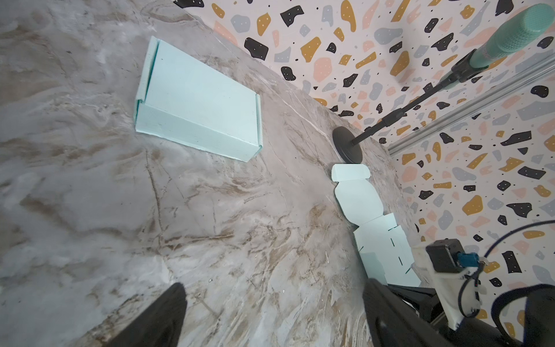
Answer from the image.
- The finished mint box at (197, 109) is fixed. To meet it, should the black stand at (345, 142) go farther from the camera or closer to the camera? Reply with one of those two words.
- closer
- What horizontal direction, left or right, takes the black stand at (345, 142) to the finished mint box at (197, 109) in this picture?
- left
- Is the finished mint box at (197, 109) under 20 cm wide? (Y/N)
- Y
